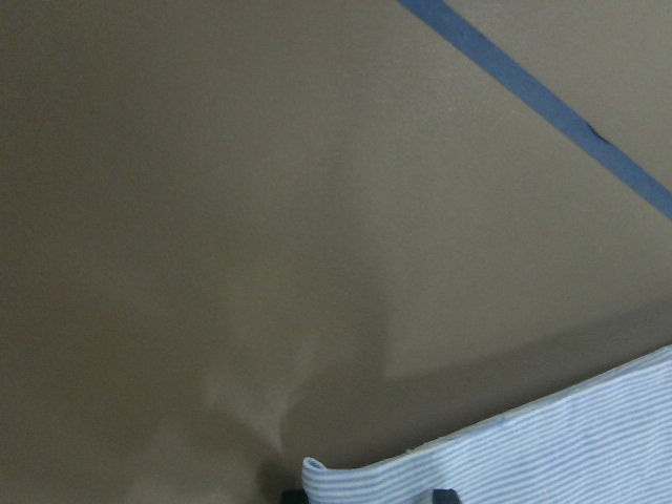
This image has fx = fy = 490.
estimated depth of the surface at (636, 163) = 19.4 cm
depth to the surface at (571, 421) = 17.5 cm
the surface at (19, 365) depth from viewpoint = 12.4 cm
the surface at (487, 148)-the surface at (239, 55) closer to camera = the surface at (239, 55)
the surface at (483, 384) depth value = 17.8 cm
